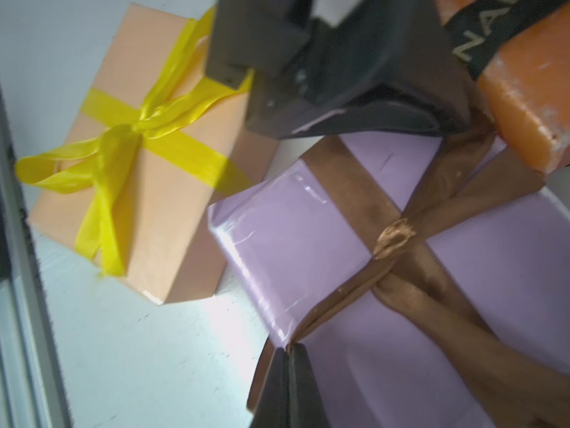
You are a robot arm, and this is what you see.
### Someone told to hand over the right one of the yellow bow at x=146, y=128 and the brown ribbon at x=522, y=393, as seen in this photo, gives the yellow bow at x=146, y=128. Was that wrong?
yes

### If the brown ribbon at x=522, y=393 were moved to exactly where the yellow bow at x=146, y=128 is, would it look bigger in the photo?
no

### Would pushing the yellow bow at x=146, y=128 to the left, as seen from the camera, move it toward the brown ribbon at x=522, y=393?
no

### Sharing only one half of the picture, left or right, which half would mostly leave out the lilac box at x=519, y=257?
left

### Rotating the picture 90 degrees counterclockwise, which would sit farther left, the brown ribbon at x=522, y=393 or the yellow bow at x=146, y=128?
the yellow bow

